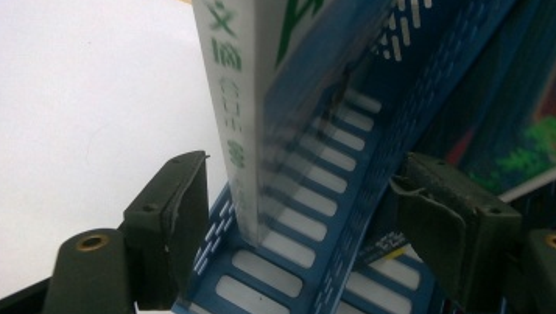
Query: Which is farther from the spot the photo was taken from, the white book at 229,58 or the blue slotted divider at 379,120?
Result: blue slotted divider
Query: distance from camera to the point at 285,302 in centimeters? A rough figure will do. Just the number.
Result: 25
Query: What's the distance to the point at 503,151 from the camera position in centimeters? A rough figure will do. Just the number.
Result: 9
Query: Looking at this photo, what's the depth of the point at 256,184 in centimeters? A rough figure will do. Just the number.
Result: 16
